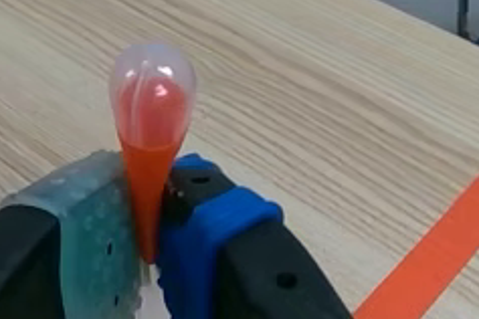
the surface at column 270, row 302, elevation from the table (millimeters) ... 178
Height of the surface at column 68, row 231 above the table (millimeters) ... 172
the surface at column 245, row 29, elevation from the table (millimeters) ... 0
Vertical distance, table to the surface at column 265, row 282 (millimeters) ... 177
